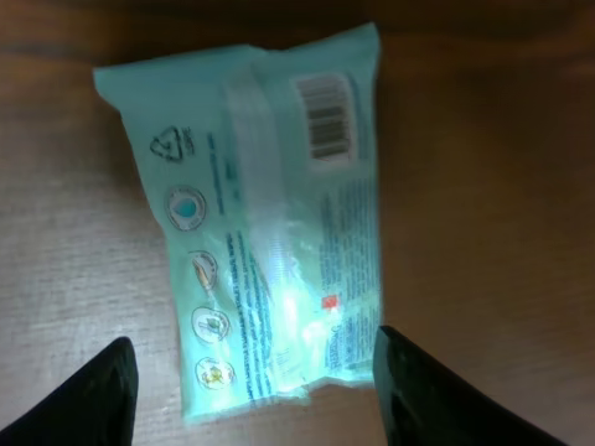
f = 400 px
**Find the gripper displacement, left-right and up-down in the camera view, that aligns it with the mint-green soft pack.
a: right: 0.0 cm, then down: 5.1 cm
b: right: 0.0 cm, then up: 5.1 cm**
b: right: 0.0 cm, then up: 5.1 cm

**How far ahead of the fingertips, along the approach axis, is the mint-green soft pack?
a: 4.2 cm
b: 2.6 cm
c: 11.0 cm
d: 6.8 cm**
a: 4.2 cm

